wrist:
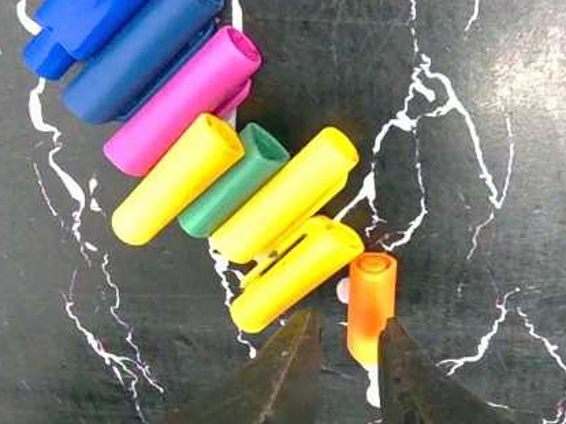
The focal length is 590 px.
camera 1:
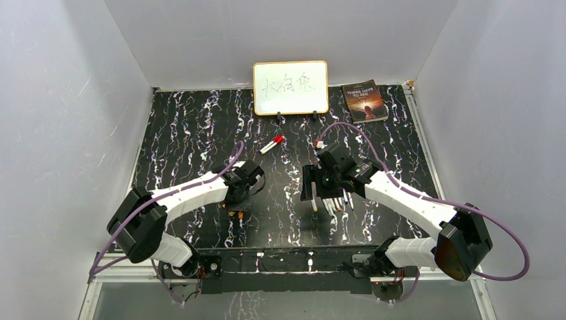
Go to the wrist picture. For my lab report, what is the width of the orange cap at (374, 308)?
1.3 centimetres
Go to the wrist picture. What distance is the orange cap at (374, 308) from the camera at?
15.6 centimetres
